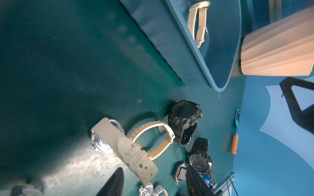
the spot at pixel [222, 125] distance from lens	40 cm.
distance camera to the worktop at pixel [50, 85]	9 cm.
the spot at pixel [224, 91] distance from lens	37 cm.
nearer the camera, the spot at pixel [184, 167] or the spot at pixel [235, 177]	The spot at pixel [184, 167].
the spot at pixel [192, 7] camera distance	18 cm.
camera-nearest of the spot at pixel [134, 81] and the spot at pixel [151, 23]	The spot at pixel [151, 23].
